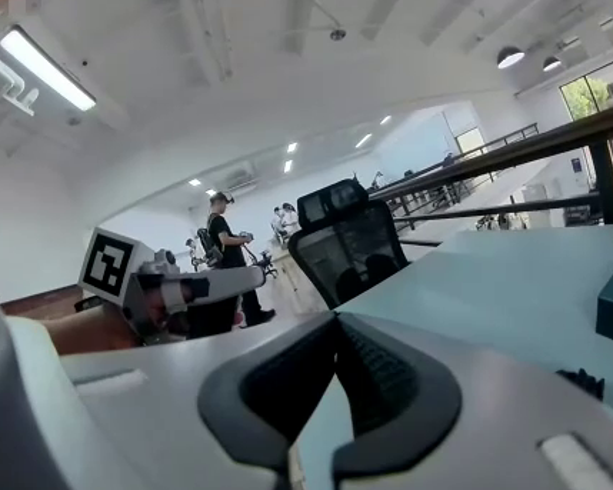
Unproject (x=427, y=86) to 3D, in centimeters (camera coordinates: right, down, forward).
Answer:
(228.3, -300.1, 300.4)

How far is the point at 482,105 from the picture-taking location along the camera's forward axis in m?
3.252

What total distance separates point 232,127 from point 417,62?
3.748 meters

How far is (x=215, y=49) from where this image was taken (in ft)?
6.176

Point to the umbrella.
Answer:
(583, 383)

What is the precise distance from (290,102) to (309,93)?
336 millimetres

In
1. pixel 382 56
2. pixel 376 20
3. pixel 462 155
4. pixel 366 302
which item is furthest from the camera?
pixel 462 155

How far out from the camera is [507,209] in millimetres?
616

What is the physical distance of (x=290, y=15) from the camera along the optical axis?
6.116 feet

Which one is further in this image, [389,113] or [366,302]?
[389,113]

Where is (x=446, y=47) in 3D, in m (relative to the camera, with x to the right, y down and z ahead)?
(2.894, -4.129, 2.778)

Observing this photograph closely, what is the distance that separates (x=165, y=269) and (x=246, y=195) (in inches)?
196.05

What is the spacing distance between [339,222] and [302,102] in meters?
2.706

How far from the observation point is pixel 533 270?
335mm

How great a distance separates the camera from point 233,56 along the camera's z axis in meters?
2.232

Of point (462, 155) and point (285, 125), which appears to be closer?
point (285, 125)

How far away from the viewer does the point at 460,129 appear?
3.759 m

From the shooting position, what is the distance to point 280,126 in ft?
9.135
